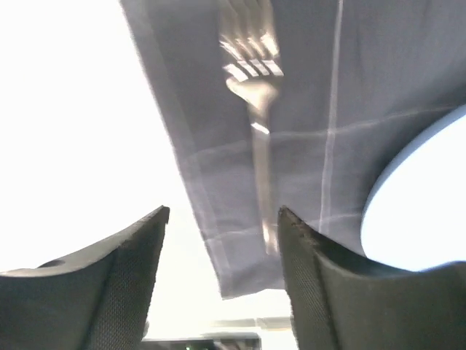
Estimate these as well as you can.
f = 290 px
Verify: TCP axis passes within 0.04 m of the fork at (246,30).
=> No
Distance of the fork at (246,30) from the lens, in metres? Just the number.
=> 0.147
